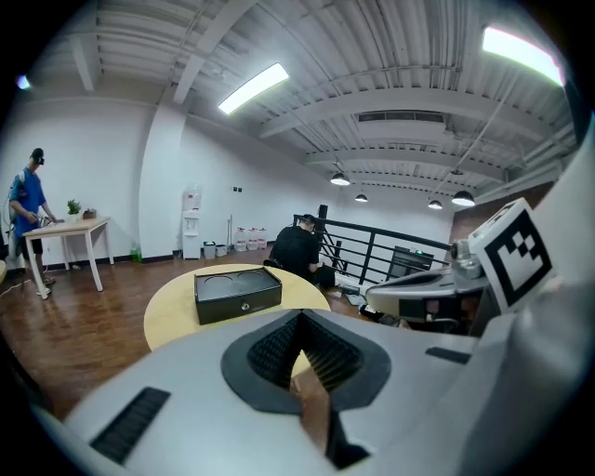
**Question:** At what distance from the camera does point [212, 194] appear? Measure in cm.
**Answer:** ~243.8 centimetres

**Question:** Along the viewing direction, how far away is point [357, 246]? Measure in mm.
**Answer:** ~5081 millimetres

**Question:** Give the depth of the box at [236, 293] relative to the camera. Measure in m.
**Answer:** ~0.339 metres

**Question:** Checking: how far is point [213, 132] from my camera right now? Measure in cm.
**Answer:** ~206.4 centimetres

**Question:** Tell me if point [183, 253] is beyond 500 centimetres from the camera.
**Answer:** No

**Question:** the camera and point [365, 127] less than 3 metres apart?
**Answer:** Yes

